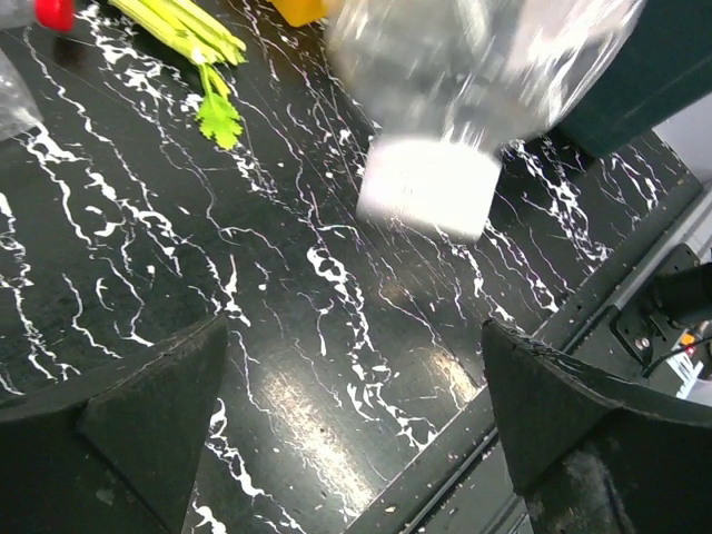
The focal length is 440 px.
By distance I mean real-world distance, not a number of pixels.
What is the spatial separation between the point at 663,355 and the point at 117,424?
570mm

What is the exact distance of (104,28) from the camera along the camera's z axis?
1.341 ft

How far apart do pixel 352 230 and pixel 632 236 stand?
389 mm

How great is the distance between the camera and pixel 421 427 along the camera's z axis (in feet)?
1.25

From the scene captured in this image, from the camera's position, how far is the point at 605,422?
0.07m

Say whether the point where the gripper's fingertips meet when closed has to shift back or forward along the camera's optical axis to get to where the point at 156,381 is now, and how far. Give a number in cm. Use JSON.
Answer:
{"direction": "back", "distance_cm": 5.1}

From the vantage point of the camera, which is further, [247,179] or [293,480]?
[247,179]

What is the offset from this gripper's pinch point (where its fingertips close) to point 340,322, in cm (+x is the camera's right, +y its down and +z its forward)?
(-1.3, 2.6, 23.9)

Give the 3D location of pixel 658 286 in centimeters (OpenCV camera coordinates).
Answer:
(36.1, 1.8, 51.5)

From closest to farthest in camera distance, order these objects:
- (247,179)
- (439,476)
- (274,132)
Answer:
1. (439,476)
2. (247,179)
3. (274,132)

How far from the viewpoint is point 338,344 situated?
0.38 meters

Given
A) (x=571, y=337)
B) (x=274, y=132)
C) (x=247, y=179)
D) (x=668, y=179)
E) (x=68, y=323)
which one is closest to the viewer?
(x=68, y=323)

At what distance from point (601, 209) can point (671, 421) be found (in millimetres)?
568

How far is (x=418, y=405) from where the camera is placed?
38.6 centimetres

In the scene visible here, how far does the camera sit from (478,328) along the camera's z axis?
1.421ft

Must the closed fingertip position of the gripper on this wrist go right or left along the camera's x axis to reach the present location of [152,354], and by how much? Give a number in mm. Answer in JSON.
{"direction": "left", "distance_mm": 48}

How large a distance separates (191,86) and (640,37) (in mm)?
456

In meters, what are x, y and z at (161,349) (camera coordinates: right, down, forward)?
(-0.049, 0.020, 0.109)

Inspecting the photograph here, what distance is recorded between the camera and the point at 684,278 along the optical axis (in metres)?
0.49

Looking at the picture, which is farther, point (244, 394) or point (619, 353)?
point (619, 353)

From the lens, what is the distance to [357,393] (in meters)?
0.37

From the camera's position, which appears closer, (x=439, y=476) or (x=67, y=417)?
(x=67, y=417)

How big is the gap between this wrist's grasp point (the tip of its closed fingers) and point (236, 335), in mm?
230

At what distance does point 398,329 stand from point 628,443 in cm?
33.8

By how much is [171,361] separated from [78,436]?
3.5 cm

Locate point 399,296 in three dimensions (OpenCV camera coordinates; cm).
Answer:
(4.0, 2.4, 41.6)

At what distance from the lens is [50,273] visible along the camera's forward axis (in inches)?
12.81
